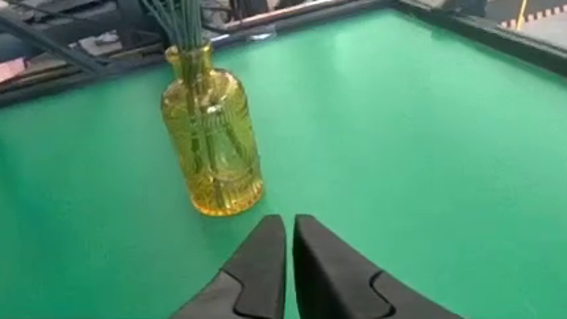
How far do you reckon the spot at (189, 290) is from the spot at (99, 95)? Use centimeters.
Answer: I get 45.3 cm.
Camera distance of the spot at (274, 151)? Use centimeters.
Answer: The depth is 40.6 cm.
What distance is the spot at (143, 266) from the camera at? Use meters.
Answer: Depth: 0.301 m.
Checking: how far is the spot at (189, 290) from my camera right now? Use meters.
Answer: 0.277 m, roughly.
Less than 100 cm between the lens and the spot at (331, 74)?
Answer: Yes
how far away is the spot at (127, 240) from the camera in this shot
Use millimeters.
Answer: It's roughly 330 mm from the lens.
